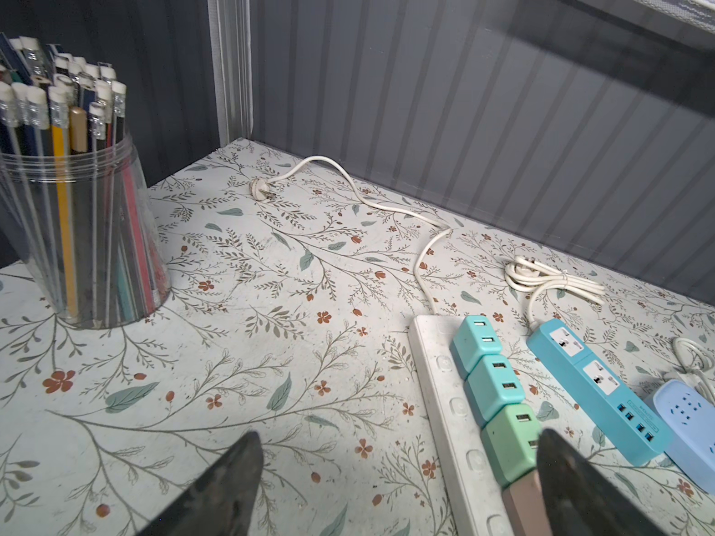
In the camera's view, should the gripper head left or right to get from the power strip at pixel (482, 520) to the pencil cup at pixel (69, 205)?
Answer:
left
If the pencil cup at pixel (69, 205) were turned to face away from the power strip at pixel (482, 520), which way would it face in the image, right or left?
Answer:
left
